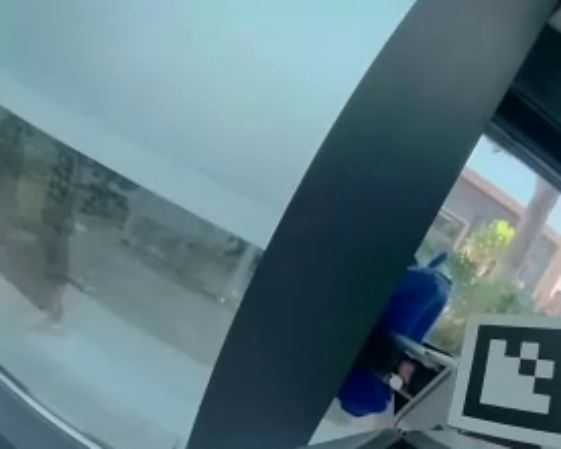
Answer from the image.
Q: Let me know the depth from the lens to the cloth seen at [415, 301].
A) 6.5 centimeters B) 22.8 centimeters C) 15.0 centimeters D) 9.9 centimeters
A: B) 22.8 centimeters
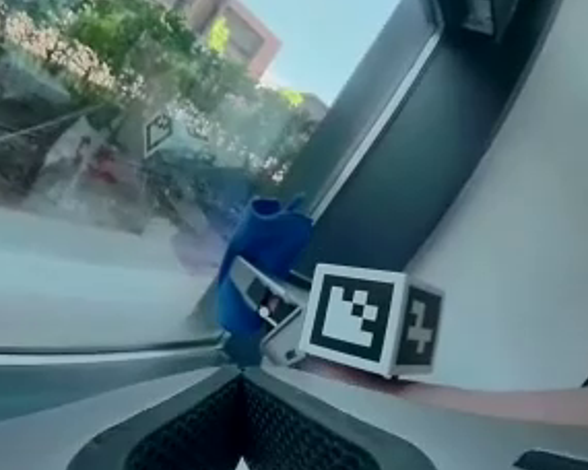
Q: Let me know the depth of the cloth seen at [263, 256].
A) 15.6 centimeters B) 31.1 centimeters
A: B) 31.1 centimeters
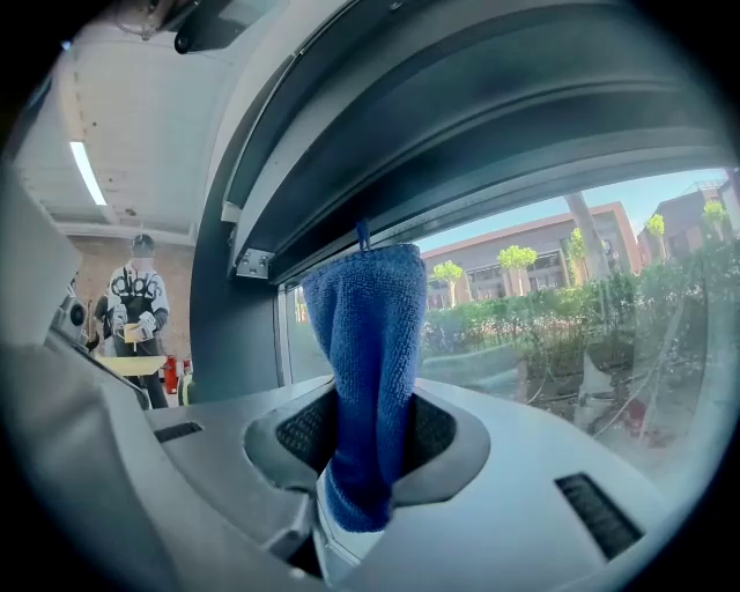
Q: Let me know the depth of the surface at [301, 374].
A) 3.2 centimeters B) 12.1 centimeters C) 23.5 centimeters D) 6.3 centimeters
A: C) 23.5 centimeters
